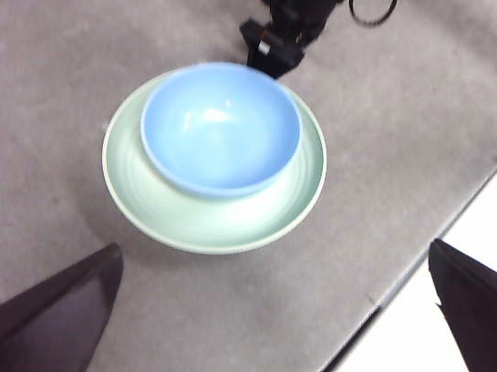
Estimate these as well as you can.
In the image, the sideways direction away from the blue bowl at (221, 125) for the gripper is right.
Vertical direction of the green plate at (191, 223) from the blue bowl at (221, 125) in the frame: down
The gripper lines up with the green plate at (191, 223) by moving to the left.
